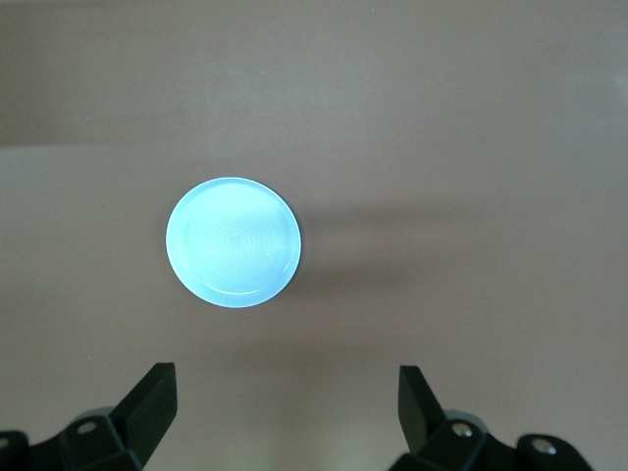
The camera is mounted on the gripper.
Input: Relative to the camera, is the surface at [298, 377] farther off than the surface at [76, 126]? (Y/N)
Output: Y.
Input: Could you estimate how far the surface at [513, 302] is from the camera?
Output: 0.564 m.
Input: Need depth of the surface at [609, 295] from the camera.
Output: 0.563 m.
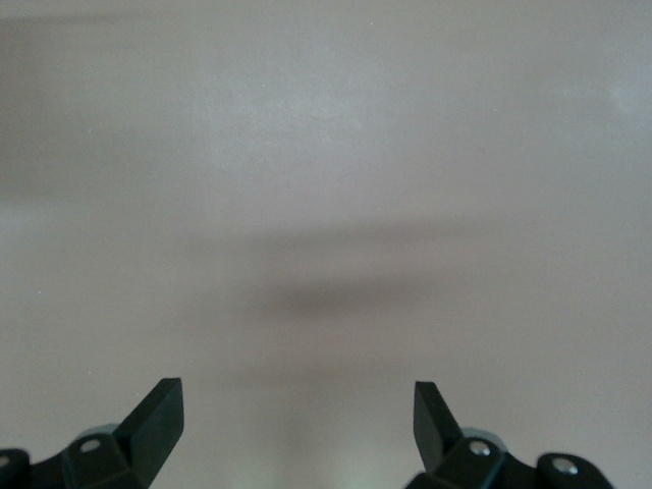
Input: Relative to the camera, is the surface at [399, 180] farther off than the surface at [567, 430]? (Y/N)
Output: N.
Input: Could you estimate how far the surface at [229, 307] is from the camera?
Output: 0.575 m.
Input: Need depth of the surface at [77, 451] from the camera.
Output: 0.103 m.
